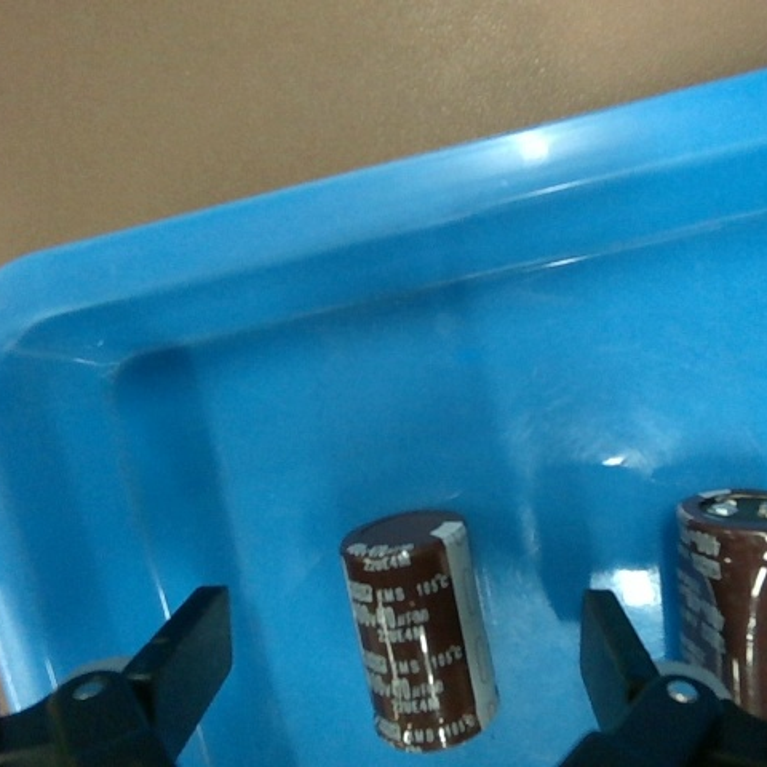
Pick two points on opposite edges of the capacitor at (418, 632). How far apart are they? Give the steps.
Actual size ≈ 2.8 cm
Opposite edges: (360, 644), (484, 619)
Size in the image = √((484 - 360)² + (644 - 619)²) = 126 px
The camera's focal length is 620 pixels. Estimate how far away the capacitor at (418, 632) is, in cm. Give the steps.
Depth = focal length · actual size / size in the image = 620 · 2.8 / 126 = 13.8 cm
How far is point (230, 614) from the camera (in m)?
0.164
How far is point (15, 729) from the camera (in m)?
0.103
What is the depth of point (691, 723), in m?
0.098
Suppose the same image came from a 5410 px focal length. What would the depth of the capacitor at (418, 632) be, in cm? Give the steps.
Depth = focal length · actual size / size in the image = 5410 · 2.8 / 126 = 120.2 cm
